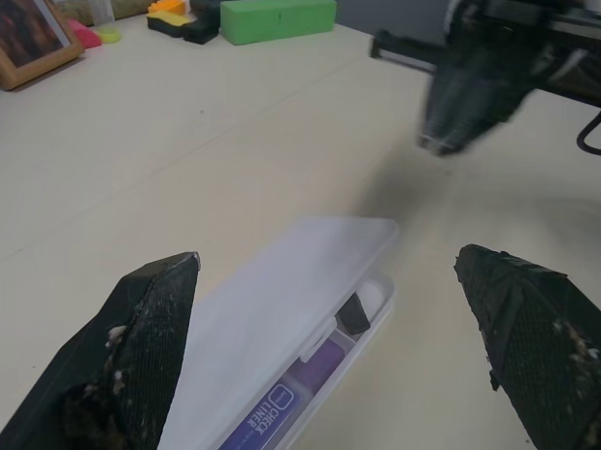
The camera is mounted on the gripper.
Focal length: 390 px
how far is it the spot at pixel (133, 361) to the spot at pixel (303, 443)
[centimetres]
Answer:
Roughly 17.3 cm in a straight line.
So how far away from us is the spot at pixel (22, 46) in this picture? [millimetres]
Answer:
Maybe 453 mm.
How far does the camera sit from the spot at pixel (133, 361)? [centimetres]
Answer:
6.3 cm from the camera.
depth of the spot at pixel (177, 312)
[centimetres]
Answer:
The spot at pixel (177, 312) sits about 8.4 cm away.
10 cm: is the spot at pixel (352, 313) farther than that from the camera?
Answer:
Yes.
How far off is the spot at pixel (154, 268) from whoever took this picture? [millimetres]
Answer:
I'd estimate 83 mm.
